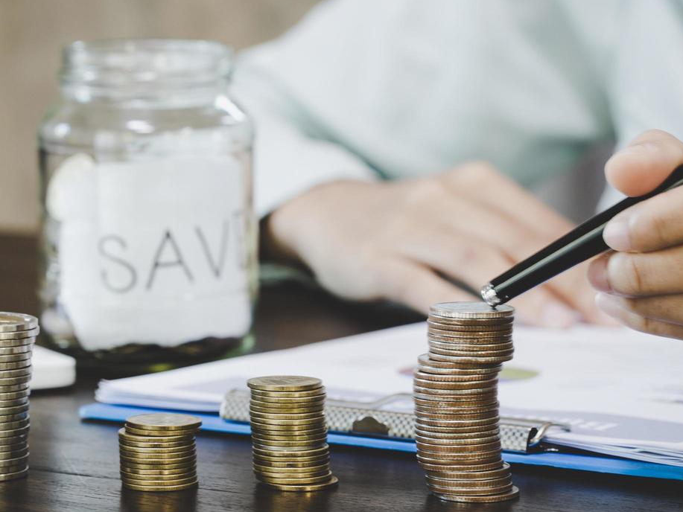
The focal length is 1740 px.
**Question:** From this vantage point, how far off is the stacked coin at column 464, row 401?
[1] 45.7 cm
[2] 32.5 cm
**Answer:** [1] 45.7 cm

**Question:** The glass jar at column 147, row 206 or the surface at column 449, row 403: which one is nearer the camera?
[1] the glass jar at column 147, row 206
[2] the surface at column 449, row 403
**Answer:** [2] the surface at column 449, row 403

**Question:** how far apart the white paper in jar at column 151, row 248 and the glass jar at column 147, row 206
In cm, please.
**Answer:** 1.4 cm

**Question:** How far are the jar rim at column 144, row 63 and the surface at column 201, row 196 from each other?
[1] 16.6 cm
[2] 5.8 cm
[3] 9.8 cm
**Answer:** [2] 5.8 cm

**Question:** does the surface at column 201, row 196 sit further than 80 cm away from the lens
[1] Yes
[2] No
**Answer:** [2] No

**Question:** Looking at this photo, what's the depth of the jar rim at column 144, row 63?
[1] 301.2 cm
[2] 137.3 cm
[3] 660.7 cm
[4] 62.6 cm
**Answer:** [4] 62.6 cm

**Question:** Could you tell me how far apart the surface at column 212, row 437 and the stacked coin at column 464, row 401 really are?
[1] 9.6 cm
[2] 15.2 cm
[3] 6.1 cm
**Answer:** [1] 9.6 cm

